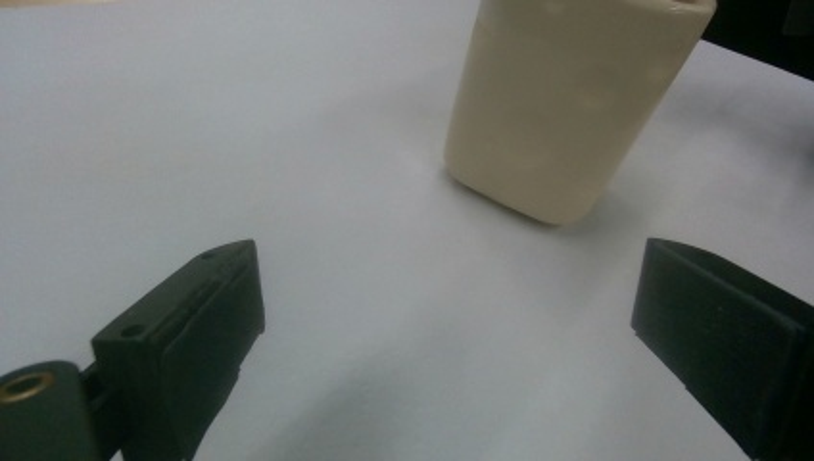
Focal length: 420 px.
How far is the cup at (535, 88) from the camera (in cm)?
17.1
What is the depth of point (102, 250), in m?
0.16
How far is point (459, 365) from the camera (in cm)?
15.3
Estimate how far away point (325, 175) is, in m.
0.21
